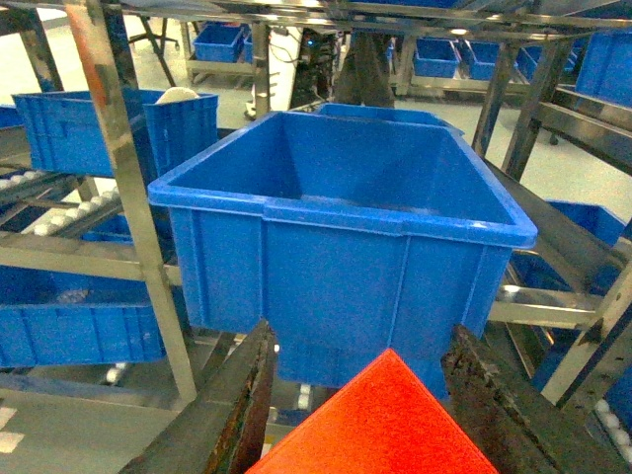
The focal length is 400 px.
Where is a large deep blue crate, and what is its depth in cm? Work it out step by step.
Location: (346, 248)
Edges: (177, 251), (530, 222)
Span in pixels = √((530 − 177)² + (251 − 222)²) = 354 px
Actual span ≈ 33.5 cm
Distance = focal length × actual span / span in pixels = 400 × 33.5 / 354 = 37.9 cm
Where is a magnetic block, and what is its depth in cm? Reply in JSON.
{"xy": [380, 430], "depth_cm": 6.3}
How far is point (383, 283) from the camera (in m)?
0.378
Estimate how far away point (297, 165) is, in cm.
81.5
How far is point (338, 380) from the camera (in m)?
0.876
